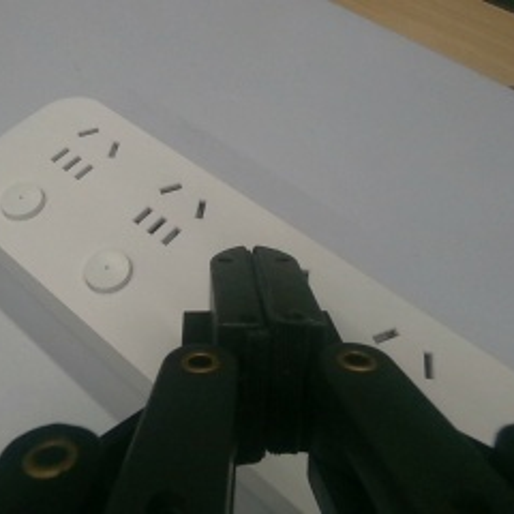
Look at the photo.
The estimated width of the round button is 1.4 cm.
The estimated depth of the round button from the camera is 14.3 cm.
